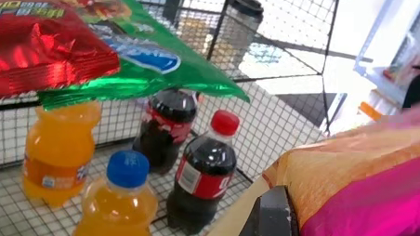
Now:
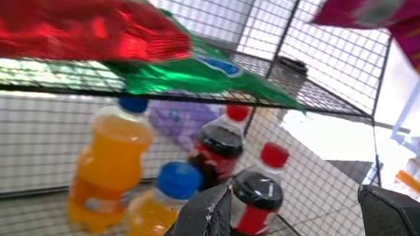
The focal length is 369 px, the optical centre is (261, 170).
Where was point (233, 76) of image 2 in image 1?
[167, 72]
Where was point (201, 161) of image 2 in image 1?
[155, 126]
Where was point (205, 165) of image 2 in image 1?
[160, 131]
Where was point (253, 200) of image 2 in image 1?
[207, 167]
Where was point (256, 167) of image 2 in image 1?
[209, 134]
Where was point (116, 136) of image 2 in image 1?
[62, 117]
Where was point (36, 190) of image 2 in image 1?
out of view
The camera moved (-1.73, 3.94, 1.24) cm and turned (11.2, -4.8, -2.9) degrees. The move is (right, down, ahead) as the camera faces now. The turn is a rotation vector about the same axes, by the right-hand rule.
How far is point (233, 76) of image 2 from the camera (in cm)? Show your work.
In image 1: (167, 72)
Lens distortion: small
Without the rotation = (167, 72) rotated by (-11.2, 4.8, 2.9) degrees = (205, 144)
Parallax in y = 144 - 76 = 68 px
Pixels from centre = 144 - 170 = -26 px
Depth = (focal length * move down - pixels from centre * move ahead) / parallax = (369 * 3.94 - (-26) * 1.24) / 68 = (1453.86 - (-32.24)) / 68 = 1486.1 / 68 = 21.9 cm
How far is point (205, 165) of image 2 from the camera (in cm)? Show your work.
In image 1: (160, 131)
Lens distortion: small
Without the rotation = (160, 131) rotated by (-11.2, 4.8, 2.9) degrees = (193, 199)
Parallax in y = 199 - 165 = 34 px
Pixels from centre = 199 - 170 = 29 px
Depth = (focal length * move down - pixels from centre * move ahead) / parallax = (369 * 3.94 - 29 * 1.24) / 34 = (1453.86 - 35.96) / 34 = 1417.9 / 34 = 41.7 cm
